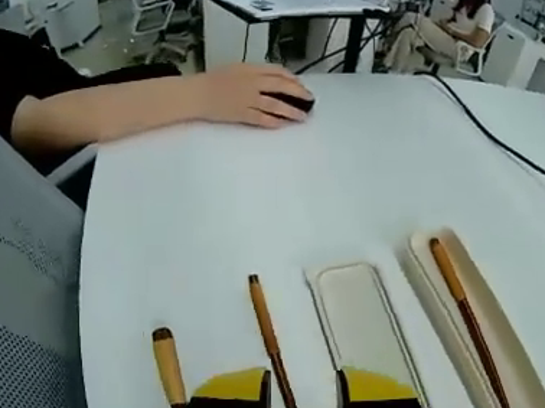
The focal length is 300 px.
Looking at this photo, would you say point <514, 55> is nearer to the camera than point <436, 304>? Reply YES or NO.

NO

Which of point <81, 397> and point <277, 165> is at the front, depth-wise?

point <81, 397>

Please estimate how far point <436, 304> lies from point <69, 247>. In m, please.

0.331

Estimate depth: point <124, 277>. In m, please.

0.226

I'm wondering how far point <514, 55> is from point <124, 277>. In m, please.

3.683

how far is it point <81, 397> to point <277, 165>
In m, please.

0.289

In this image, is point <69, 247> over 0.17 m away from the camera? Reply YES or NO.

YES

